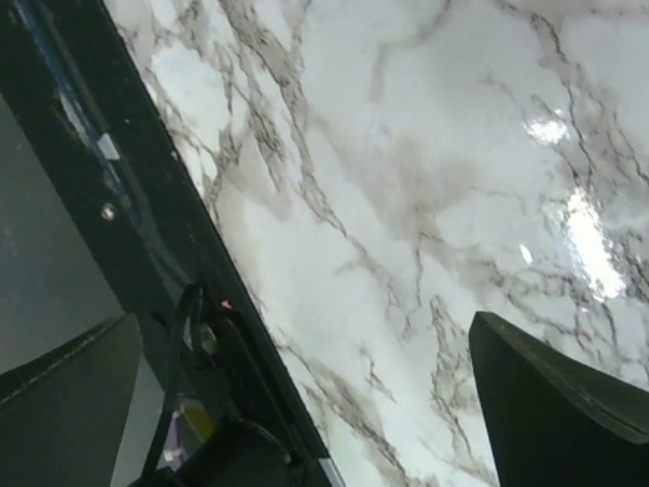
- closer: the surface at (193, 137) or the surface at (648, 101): the surface at (648, 101)
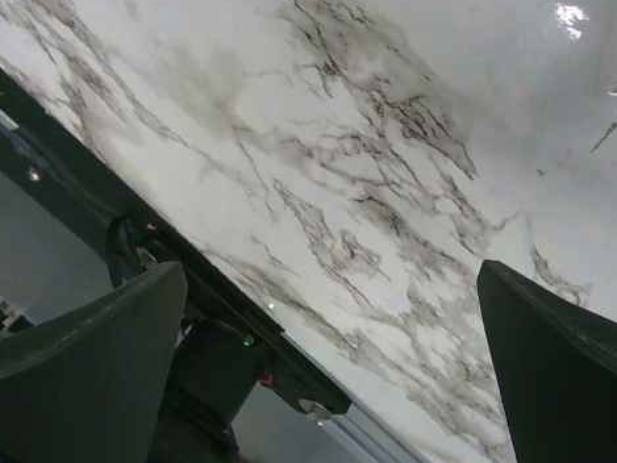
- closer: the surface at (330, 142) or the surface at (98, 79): the surface at (330, 142)
